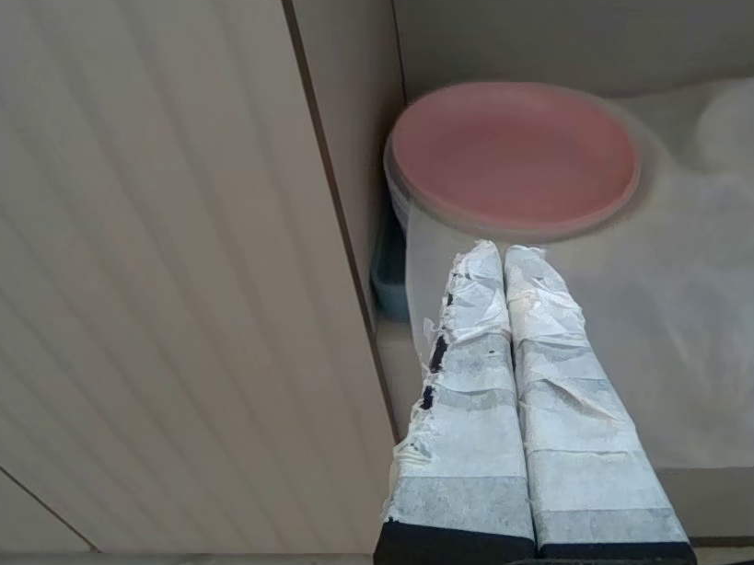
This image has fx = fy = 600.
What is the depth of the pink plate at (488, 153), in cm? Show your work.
Actual span ≈ 19.4 cm
Edges: (391, 142), (638, 171)
Span in the image = sqrt((638 - 391)^2 + (171 - 142)^2) = 249 px
Distance from the camera = focal length * actual span / span in the image = 600 * 19.4 / 249 = 46.7 cm
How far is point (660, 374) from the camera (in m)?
0.452
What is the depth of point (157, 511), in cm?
59.7
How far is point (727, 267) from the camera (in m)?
0.424
